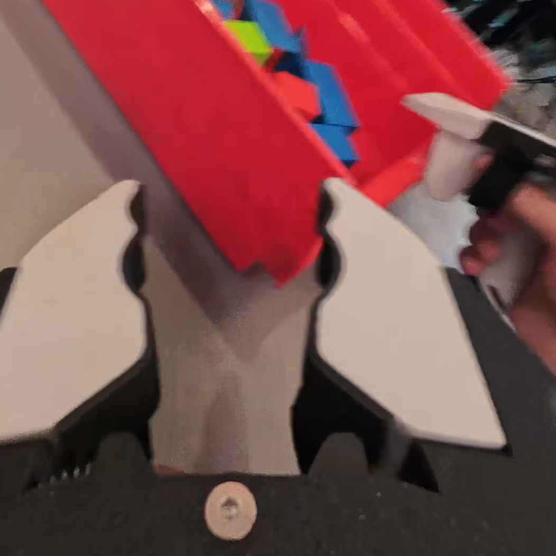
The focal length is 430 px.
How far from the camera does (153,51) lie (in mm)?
179

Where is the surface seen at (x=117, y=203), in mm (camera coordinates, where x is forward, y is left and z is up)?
(105, 43, 21)

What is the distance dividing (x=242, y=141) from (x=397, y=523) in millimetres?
150

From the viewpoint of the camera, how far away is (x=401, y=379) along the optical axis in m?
0.074

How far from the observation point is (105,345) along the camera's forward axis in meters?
0.073

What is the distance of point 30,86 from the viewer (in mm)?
204

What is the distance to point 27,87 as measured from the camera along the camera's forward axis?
0.667 ft

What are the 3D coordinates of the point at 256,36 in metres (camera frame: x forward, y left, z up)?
(0.270, 0.016, 0.169)

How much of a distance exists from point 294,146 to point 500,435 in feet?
0.388

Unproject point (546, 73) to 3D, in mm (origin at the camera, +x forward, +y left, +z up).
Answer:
(2878, -1779, 1416)

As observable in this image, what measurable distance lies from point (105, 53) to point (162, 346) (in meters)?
0.157

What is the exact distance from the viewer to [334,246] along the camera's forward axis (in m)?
0.099

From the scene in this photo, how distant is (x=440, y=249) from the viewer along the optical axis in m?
0.348

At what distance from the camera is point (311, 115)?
27.0 centimetres

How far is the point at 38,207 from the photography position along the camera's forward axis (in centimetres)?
18.6
